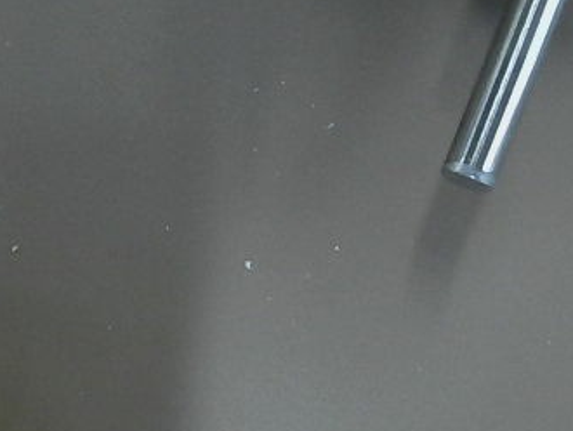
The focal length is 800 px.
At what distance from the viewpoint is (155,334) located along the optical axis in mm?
335

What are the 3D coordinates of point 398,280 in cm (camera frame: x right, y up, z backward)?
(4.6, -2.7, -33.2)

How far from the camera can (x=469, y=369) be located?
33.2 centimetres

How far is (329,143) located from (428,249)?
60 mm

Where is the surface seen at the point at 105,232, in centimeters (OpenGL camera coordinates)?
(-7.6, -0.7, -33.5)

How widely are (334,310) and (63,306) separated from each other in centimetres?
11.4

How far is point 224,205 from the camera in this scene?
1.093ft

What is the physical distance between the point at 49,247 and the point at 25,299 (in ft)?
0.081

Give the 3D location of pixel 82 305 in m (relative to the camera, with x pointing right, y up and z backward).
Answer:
(-0.086, -0.038, -0.335)

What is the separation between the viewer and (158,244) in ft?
1.096

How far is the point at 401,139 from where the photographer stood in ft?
1.086

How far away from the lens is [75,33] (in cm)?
33.3

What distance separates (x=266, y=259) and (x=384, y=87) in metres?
0.085

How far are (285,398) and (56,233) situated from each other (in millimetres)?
118

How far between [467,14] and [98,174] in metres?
0.163

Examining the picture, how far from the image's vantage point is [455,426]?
0.332 metres

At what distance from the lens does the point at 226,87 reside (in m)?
0.333

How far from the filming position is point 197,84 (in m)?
0.333
